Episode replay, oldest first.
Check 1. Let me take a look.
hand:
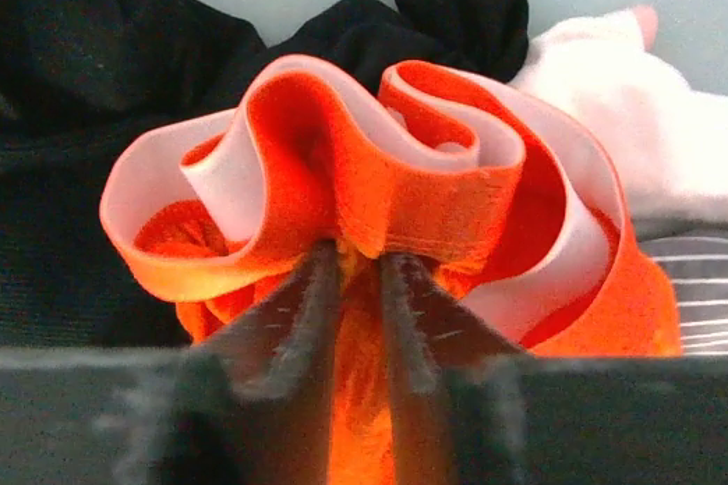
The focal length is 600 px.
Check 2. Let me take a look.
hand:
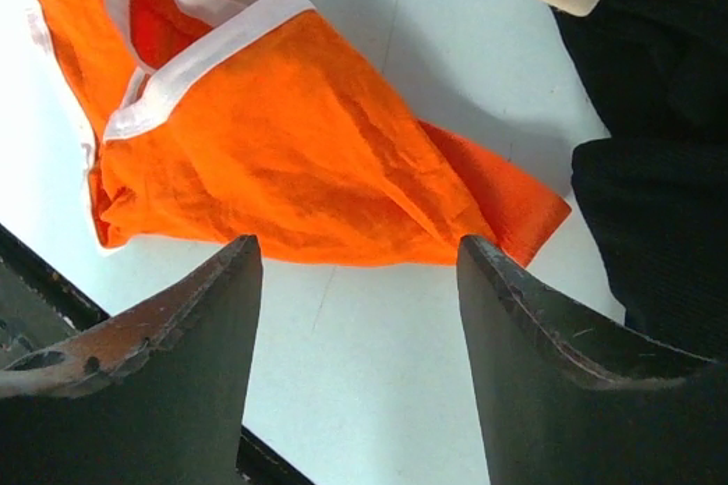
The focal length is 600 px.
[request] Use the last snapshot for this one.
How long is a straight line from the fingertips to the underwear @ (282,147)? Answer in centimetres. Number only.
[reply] 14.0
